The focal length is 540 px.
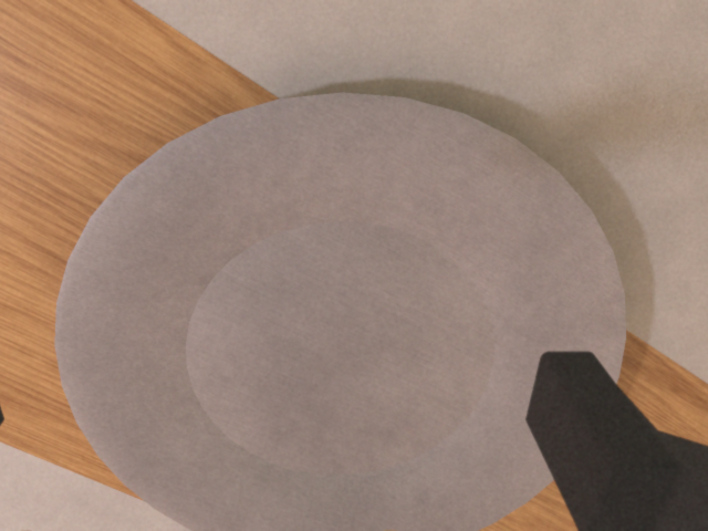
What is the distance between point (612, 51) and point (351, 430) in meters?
0.208

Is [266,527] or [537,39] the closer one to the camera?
[537,39]

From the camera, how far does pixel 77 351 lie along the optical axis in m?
0.237

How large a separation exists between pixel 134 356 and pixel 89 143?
0.098 metres

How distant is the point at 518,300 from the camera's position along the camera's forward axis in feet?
0.811

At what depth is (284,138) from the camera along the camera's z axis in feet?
0.662

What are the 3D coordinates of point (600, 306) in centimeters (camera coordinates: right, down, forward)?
(10.7, 1.8, 24.2)

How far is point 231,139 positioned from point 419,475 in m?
0.204

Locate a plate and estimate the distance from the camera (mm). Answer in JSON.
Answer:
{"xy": [332, 318], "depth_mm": 251}

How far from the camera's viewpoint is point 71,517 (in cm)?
30.7

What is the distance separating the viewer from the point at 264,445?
0.284 metres

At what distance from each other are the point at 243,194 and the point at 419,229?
0.247 ft

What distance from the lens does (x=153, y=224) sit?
0.215 m

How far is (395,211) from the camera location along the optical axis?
22.6cm

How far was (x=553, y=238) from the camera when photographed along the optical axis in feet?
0.747

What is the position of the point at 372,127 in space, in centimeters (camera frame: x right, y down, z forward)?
(0.7, -5.1, 20.1)
